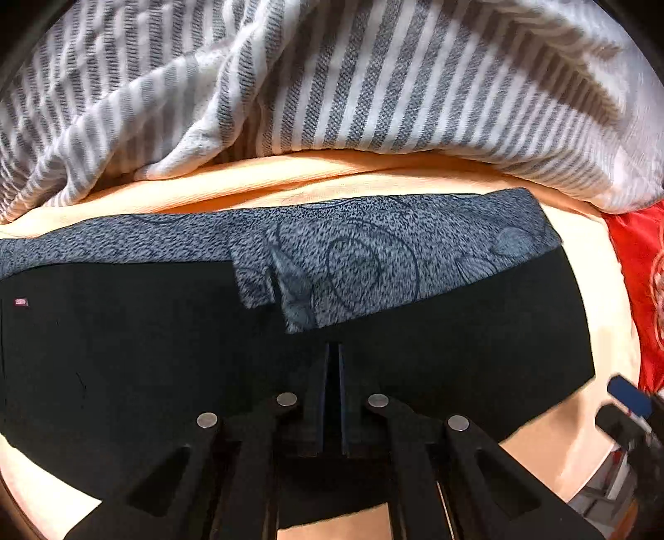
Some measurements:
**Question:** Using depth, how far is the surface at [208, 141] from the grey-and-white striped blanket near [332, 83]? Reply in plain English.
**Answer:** Somewhere around 7.8 centimeters.

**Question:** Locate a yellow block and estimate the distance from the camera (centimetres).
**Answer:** I don't see any yellow block in this image.

